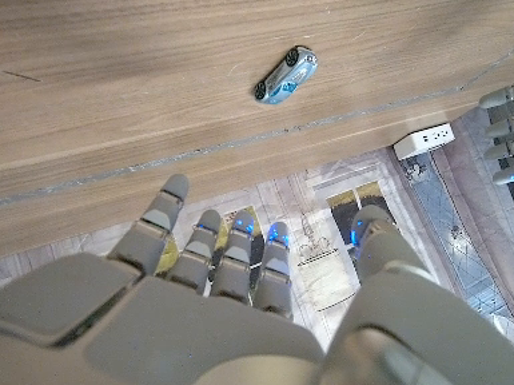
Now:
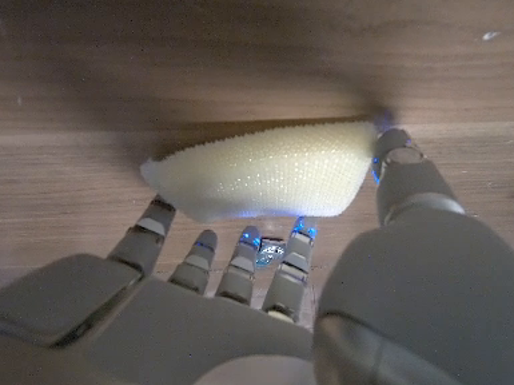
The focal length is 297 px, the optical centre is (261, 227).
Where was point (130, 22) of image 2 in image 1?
out of view
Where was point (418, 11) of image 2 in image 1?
out of view
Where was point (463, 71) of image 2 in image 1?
out of view
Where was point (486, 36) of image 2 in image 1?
out of view
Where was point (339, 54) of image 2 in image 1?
out of view
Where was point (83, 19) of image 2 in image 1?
out of view
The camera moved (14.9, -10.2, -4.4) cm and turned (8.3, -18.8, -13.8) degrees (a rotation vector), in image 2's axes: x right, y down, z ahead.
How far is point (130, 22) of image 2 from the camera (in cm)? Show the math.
In image 1: out of view, so can't triangulate
Depth ≈ 8.7 cm
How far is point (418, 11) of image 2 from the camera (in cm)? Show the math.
In image 1: out of view, so can't triangulate
Depth ≈ 8.7 cm
